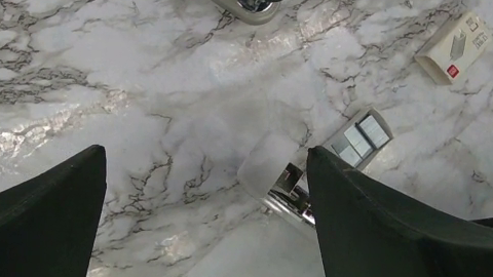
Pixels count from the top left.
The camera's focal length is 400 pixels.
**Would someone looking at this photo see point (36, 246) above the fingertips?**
no

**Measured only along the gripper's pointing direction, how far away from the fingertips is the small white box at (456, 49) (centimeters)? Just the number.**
14.7

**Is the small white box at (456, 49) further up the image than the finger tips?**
yes

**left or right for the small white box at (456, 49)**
right

